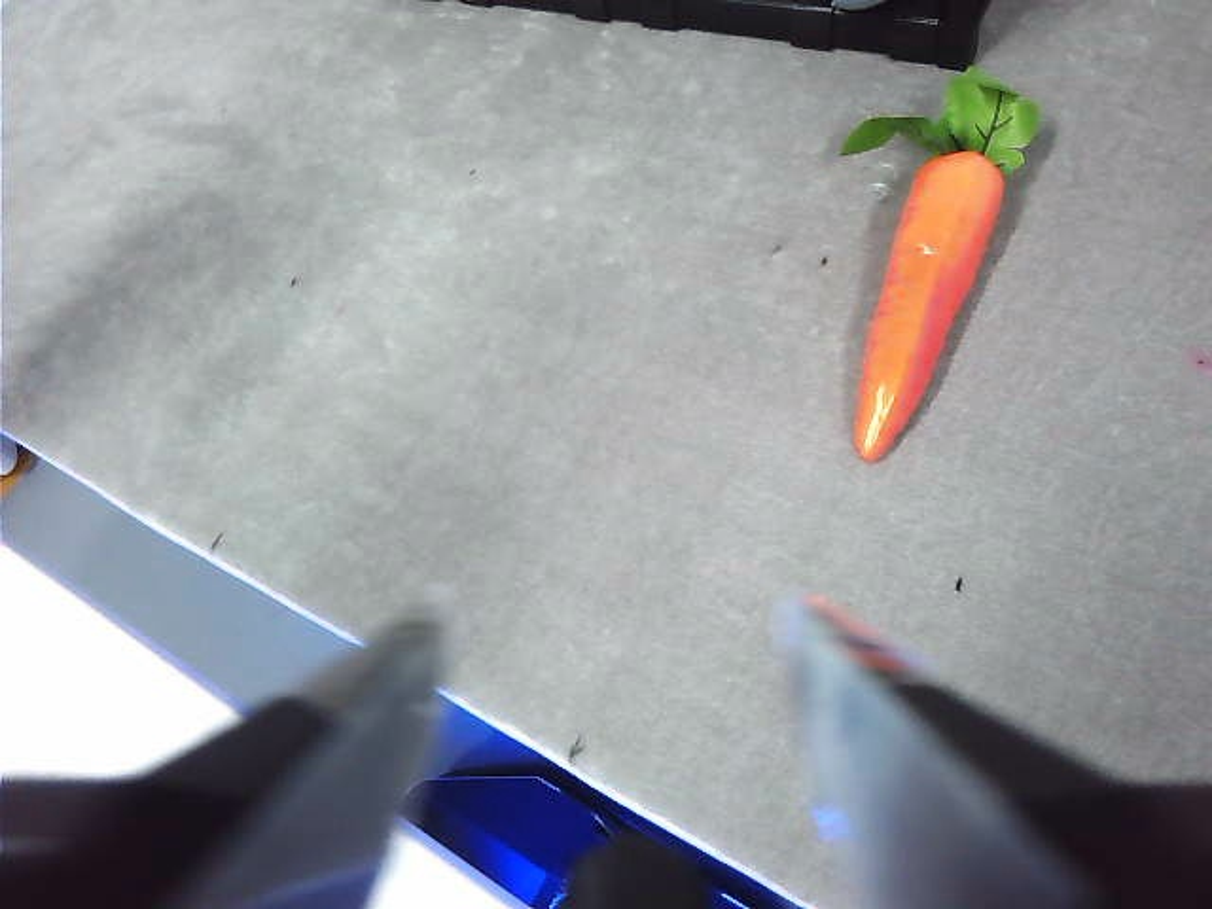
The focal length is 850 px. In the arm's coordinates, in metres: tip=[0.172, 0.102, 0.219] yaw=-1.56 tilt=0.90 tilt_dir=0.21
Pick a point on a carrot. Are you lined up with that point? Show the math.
Carrot: pixel (987, 124)
Spot straight below the gripper: (748, 795)
Error right in the picture ≈ 0.124 m
Error up in the picture ≈ 0.267 m
Picture right, in the arm's axes = (cos(yaw), sin(yaw)) = (cos(-1.56), sin(-1.56)) = (0.011, -1.000)
Picture up, in the arm's axes = (-sin(yaw), cos(yaw)) = (1.000, 0.011)
Move = error right × picture right + error up × picture up = 0.124 × (0.011, -1.000) + 0.267 × (1.000, 0.011) = (0.268, -0.121) m
Target = tip + move = (0.172, 0.102) + (0.268, -0.121) = (0.440, -0.019) m
Length of the move = √(0.268² + (-0.121)²) = 0.294 m
Lined up (within 0.02 m)? 0.294 ≥ 0.02, so no
